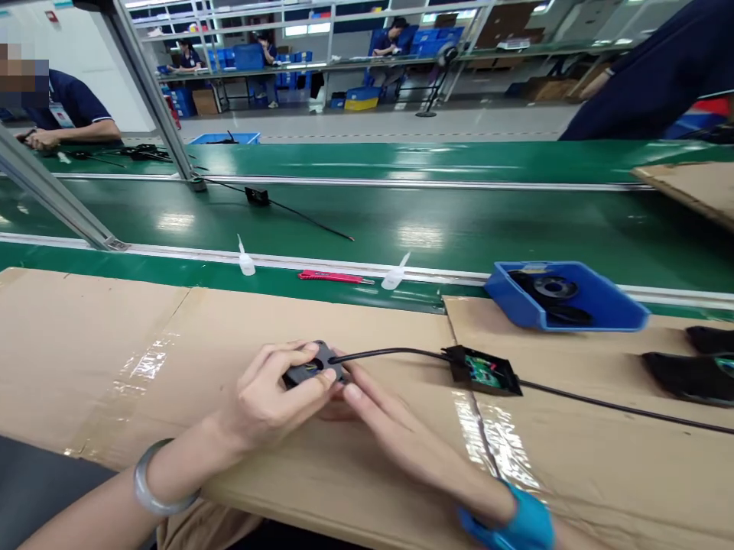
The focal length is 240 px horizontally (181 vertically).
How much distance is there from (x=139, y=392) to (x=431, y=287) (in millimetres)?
490

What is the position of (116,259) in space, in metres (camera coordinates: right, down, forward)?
(-0.519, -0.048, 0.372)

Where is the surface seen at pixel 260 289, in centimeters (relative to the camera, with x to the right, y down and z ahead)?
(-18.0, 3.3, 39.4)

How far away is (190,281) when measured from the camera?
0.376 m

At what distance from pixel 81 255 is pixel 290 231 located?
50.7 cm

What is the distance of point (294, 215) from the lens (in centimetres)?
62.0

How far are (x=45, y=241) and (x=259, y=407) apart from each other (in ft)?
2.443

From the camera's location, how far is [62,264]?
0.327m

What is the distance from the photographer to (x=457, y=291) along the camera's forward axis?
0.485 meters

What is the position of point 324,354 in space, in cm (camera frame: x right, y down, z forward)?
(-4.2, 10.8, 24.9)

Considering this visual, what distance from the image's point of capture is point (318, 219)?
610 mm

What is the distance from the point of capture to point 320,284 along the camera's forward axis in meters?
0.427

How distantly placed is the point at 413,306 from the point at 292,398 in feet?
0.966

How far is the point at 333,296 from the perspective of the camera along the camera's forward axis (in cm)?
41.8

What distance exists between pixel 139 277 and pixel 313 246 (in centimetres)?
42.4

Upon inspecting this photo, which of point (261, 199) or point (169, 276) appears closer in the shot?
point (169, 276)

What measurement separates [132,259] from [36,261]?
0.749ft

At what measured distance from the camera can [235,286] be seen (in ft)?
1.277

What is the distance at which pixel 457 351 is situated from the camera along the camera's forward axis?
1.160 ft
